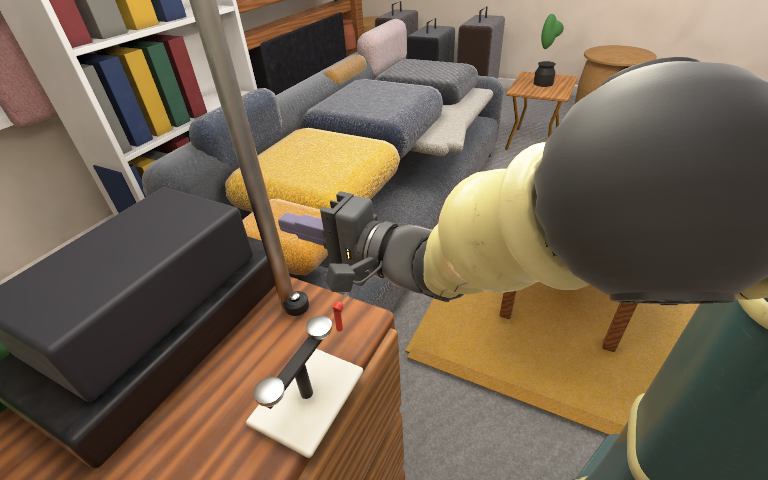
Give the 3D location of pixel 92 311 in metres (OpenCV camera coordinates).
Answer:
(-0.394, 0.097, 0.563)

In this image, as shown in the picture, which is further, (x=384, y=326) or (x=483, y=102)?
(x=483, y=102)

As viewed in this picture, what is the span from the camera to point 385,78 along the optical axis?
2.612m

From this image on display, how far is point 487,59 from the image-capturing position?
11.955 ft

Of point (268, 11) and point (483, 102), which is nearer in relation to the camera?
point (483, 102)

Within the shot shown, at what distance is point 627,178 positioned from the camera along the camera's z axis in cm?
14.1

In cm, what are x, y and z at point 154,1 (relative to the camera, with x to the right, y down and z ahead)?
(-115.1, -119.6, 209.3)

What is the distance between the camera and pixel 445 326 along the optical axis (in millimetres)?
1910

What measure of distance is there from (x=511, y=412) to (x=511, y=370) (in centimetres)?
17.9

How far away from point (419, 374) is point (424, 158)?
1361 mm

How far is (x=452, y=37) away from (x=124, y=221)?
4024 millimetres

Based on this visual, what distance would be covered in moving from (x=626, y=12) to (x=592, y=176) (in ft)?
14.330

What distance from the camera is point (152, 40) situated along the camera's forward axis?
2208mm

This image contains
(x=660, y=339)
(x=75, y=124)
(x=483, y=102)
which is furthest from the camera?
(x=483, y=102)

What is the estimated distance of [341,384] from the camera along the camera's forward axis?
2.193 ft

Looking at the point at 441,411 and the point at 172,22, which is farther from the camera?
the point at 172,22

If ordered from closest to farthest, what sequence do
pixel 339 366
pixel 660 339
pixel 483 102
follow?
pixel 339 366 → pixel 660 339 → pixel 483 102

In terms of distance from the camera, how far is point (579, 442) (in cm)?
148.6

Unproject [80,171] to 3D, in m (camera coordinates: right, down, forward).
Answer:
(-1.803, -0.407, 2.478)

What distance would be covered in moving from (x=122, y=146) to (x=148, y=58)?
0.467m

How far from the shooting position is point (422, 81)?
99.32 inches

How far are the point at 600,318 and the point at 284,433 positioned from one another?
1716 mm

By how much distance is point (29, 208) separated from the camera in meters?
2.291
